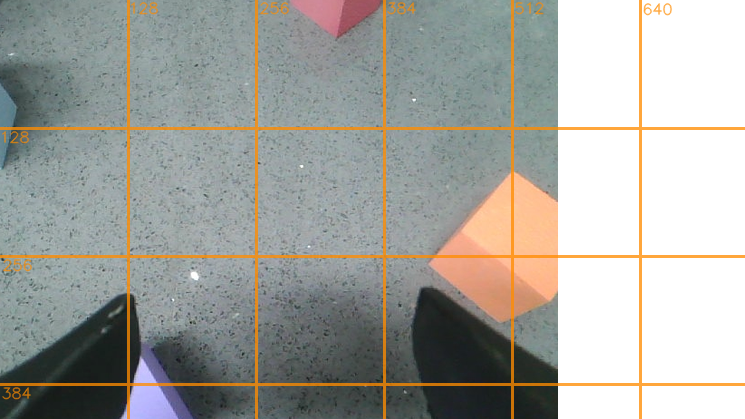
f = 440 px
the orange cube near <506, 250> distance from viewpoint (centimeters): 26
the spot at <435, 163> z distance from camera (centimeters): 36
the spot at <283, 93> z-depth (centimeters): 39
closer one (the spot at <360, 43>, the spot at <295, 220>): spot at <295, 220>
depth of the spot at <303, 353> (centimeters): 29
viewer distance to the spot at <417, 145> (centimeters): 37
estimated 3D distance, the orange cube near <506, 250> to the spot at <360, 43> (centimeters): 24
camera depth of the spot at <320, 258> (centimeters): 32
